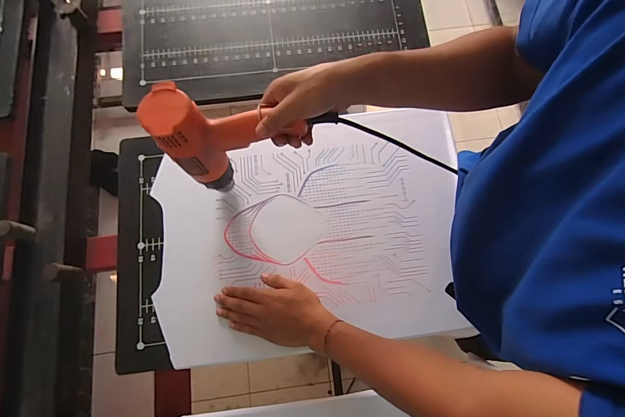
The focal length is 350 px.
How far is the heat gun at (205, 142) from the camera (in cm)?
46.3
